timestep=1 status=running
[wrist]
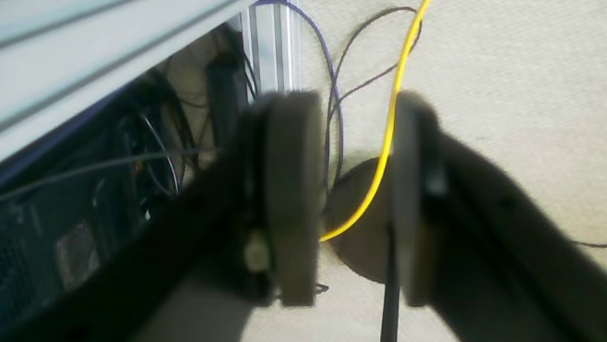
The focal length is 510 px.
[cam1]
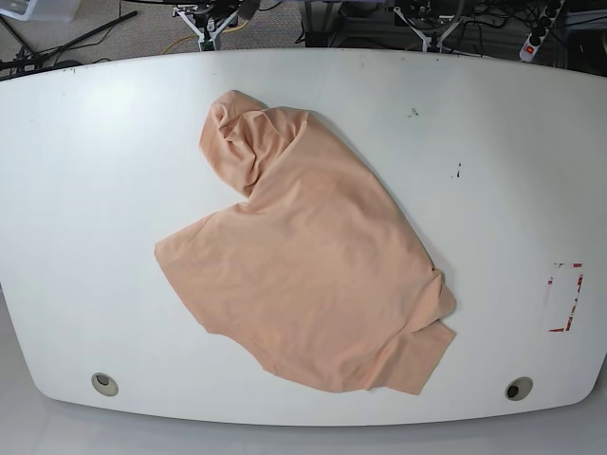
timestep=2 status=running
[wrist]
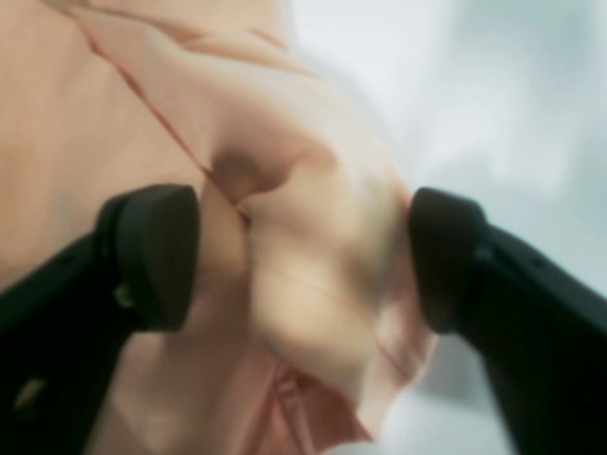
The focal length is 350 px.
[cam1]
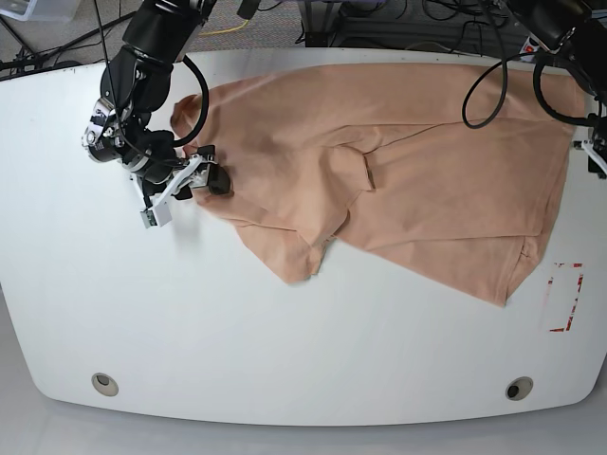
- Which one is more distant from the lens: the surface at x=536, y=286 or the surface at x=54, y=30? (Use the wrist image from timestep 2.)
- The farther one is the surface at x=54, y=30.
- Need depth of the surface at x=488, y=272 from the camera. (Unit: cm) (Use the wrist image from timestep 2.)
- 6.9 cm, roughly.
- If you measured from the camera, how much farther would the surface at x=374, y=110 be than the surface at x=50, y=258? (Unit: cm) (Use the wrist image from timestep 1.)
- Just about 11.0 cm.
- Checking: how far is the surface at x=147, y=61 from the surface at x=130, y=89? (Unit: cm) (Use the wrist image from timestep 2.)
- I get 1.1 cm.
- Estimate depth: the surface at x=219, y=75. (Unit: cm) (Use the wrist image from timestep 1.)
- Around 71.3 cm.
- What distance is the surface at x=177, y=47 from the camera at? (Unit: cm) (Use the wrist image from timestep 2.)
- It's 11.6 cm away.
